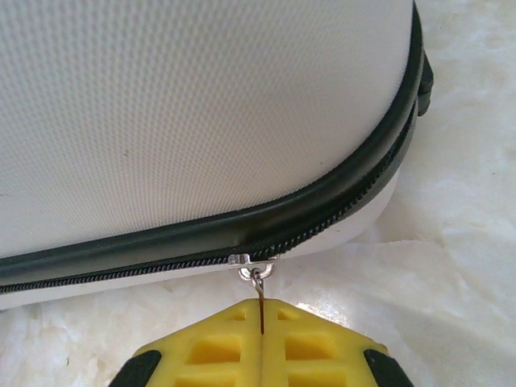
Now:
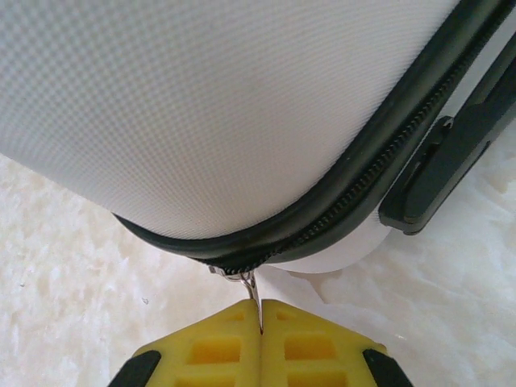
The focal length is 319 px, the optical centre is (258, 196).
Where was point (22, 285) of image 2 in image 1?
out of view
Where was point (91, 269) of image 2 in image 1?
out of view
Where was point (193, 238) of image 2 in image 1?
moved
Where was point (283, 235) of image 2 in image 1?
moved
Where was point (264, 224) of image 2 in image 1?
moved
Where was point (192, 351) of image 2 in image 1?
on the gripper
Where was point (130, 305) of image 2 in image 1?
out of view
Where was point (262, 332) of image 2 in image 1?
on the gripper
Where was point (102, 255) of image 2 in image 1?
out of view
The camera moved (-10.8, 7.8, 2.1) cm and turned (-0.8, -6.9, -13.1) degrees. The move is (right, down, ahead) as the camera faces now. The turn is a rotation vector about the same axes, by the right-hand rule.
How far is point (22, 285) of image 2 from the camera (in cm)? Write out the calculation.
Match in image 1: out of view, so can't triangulate
Estimated depth ~ 30.4 cm
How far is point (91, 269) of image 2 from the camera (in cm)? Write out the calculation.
Match in image 1: out of view, so can't triangulate
Estimated depth ~ 27.3 cm
